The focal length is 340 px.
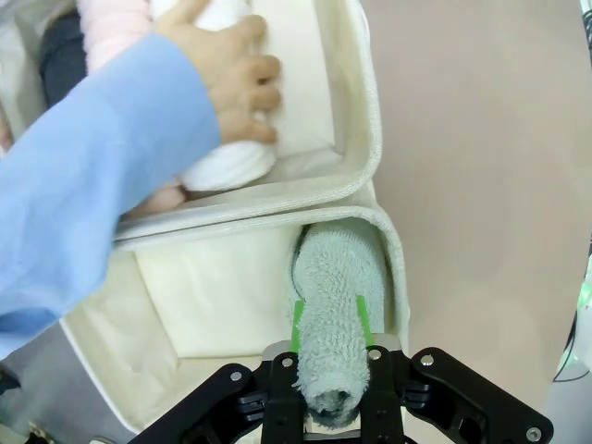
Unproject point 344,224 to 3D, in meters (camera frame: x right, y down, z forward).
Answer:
(0.029, -0.001, 0.196)

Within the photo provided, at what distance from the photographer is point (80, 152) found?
5.88 inches

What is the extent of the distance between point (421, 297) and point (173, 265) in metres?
0.281

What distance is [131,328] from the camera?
0.332 meters

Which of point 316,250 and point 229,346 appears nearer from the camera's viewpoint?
point 316,250

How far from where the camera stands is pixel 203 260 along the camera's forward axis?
13.91 inches

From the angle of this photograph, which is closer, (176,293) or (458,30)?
(458,30)

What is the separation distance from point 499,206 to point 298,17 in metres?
0.279

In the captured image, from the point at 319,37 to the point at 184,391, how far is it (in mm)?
399

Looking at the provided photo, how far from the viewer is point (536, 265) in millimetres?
329

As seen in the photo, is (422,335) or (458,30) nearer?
(458,30)

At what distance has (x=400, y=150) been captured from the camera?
0.304 metres

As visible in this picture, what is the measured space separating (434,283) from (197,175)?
0.885ft

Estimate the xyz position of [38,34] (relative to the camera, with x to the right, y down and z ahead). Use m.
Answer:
(-0.240, -0.179, 0.208)

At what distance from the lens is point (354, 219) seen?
0.200m

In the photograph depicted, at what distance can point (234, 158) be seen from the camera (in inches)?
9.60

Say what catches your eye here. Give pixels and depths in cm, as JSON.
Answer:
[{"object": "green towel", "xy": [335, 278], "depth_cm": 14.9}]

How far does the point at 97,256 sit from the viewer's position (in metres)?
0.175
